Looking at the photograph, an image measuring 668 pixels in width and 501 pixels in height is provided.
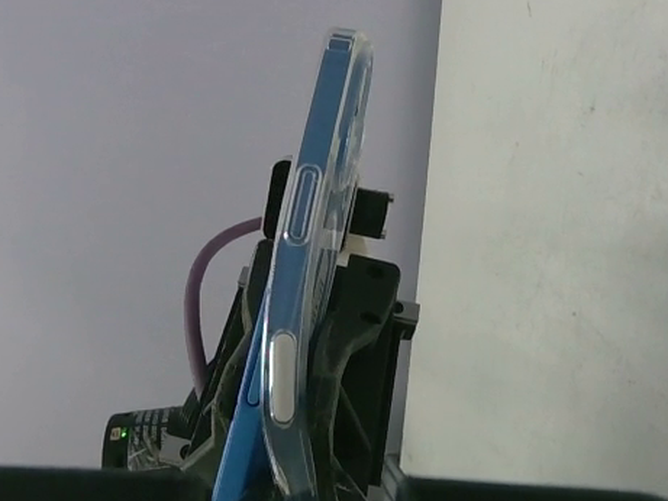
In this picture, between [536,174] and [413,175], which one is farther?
[413,175]

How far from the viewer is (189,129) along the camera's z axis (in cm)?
63.5

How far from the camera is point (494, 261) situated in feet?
1.649

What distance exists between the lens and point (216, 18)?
620 mm

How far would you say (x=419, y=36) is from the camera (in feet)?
2.223

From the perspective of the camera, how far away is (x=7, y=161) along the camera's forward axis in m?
0.588

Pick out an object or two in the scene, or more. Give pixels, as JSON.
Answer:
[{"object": "clear phone case", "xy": [316, 188]}]

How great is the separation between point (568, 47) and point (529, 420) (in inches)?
11.02

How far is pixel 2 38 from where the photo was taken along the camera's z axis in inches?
22.45

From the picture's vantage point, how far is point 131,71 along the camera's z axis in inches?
23.97

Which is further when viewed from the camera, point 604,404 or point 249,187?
point 249,187

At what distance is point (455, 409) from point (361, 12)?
1.477ft

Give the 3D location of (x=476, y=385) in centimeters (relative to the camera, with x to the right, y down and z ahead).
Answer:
(12.9, 12.4, 53.7)

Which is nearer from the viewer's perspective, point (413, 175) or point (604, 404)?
point (604, 404)

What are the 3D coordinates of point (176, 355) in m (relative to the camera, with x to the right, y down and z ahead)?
(-0.186, 0.123, 0.669)

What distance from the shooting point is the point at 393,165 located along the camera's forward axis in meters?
0.691

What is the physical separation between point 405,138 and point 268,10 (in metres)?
0.217

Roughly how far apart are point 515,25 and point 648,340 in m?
0.271
